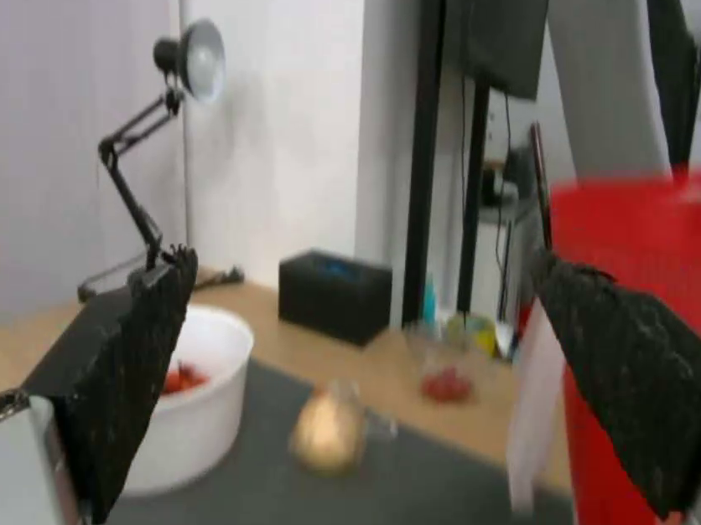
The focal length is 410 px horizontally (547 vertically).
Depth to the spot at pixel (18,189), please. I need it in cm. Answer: Close to 104.3 cm.
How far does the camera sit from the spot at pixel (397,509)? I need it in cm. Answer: Depth: 44.2 cm.
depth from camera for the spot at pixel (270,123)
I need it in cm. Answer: Approximately 96.4 cm.
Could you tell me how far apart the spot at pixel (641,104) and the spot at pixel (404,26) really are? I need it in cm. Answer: It's about 96.2 cm.
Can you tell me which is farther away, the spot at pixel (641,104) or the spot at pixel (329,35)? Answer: My answer is the spot at pixel (641,104).
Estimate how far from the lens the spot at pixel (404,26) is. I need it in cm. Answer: Looks like 93.9 cm.
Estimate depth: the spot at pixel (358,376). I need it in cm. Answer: 67.9 cm or so.
